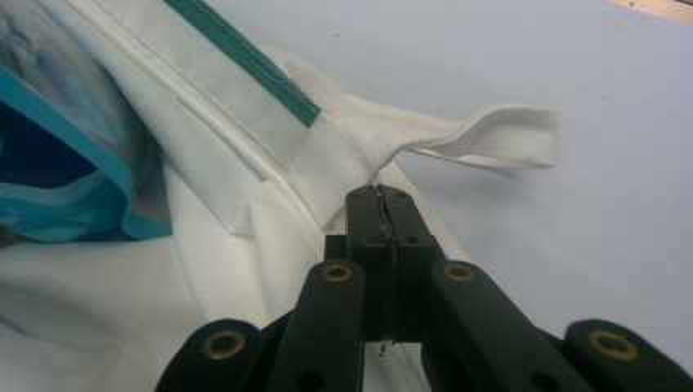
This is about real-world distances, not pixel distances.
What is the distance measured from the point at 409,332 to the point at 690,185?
0.19m

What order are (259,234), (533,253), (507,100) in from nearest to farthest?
(259,234)
(533,253)
(507,100)

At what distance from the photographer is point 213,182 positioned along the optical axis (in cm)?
13.5

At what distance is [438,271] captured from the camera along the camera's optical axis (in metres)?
0.07

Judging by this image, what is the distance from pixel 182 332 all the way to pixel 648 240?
0.21m

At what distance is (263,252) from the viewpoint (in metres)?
0.13

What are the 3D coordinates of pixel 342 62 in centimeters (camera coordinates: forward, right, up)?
(22.5, -0.2, 8.4)

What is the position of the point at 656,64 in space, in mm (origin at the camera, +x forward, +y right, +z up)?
(215, 189, 80)

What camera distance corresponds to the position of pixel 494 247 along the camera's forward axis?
165 millimetres

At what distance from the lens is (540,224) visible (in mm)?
170

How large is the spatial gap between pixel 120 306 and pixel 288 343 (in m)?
0.11

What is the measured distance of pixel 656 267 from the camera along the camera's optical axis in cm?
15.8

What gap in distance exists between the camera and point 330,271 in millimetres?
74

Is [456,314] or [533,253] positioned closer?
[456,314]

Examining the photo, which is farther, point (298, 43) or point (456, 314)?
point (298, 43)

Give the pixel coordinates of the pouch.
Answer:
(56, 164)

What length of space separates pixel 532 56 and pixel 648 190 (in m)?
0.10

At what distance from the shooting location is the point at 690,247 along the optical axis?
0.529 feet
